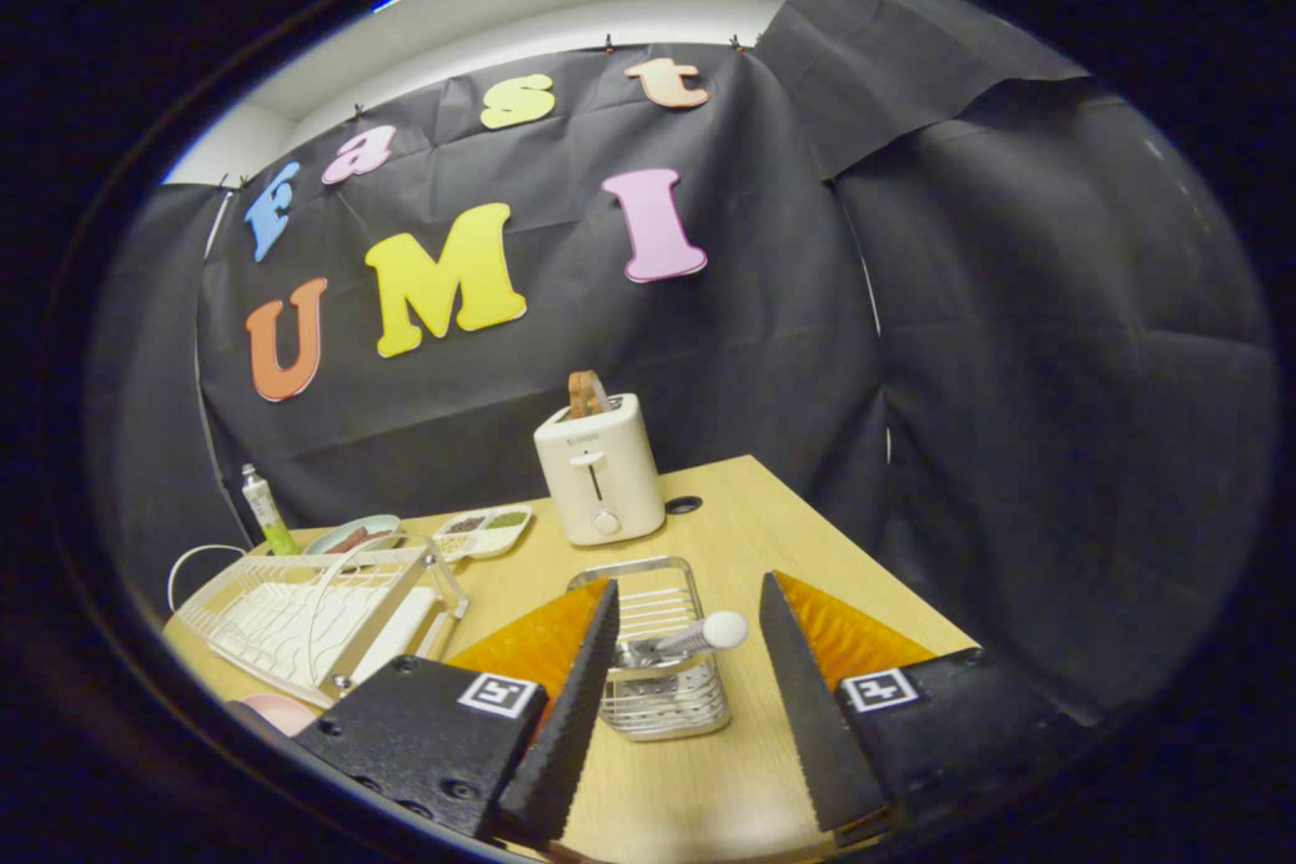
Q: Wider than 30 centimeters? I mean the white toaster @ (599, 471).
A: Nope.
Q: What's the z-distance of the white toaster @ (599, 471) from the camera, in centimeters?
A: 40.0 centimeters.
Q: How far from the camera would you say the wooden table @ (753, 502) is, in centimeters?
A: 45.9 centimeters.
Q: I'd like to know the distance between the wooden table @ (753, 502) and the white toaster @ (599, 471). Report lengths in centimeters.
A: 18.3 centimeters.
